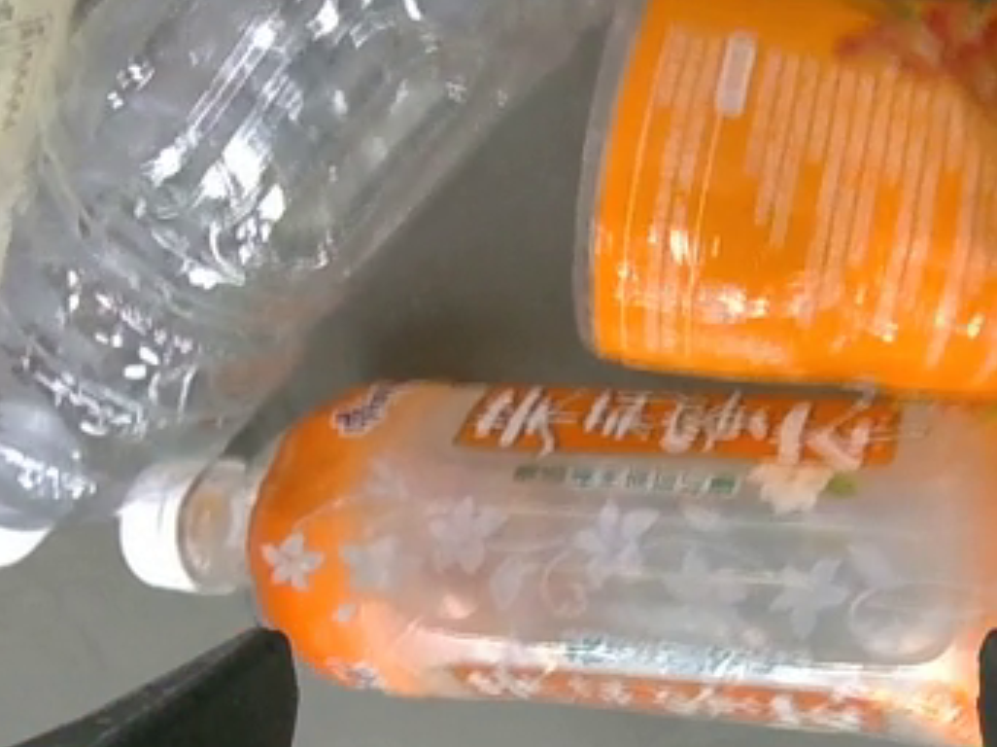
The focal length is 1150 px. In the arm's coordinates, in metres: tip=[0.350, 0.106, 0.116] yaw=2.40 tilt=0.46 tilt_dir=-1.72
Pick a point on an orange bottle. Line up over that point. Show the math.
Orange bottle: at (861, 182)
Where the gripper would land: (734, 451)
Offset right in the picture: about 0.019 m
Offset up in the picture: about 0.052 m
Picture right, in the arm's axes = (cos(yaw), sin(yaw)) = (cos(2.40), sin(2.40)) = (-0.737, 0.675)
Picture up, in the arm's axes = (-sin(yaw), cos(yaw)) = (-0.675, -0.737)
Move = offset right * picture right + offset up * picture up = 0.019 * (-0.737, 0.675) + 0.052 * (-0.675, -0.737) = (-0.049, -0.025) m
Target = tip + move = (0.350, 0.106) + (-0.049, -0.025) = (0.301, 0.081) m
Length of the move = sqrt((-0.049)^2 + (-0.025)^2) = 0.055 m
Already lined up (within 0.02 m)? 0.055 >= 0.02, so no
